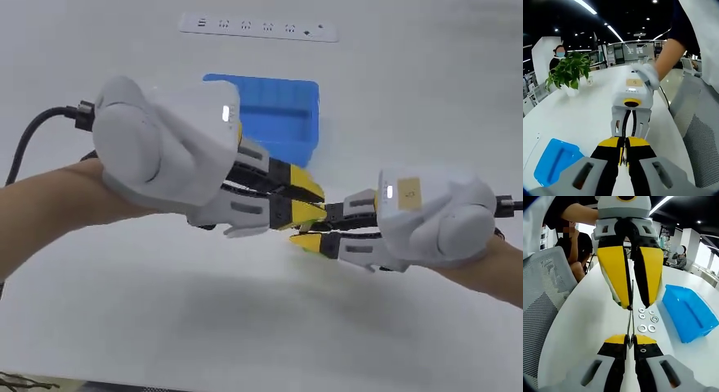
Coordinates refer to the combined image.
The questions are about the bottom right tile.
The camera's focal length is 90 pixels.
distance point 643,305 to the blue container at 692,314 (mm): 163
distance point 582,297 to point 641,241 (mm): 208
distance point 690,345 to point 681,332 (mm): 44
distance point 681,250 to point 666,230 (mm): 642
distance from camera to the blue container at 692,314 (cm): 19.2
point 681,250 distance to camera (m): 1.524
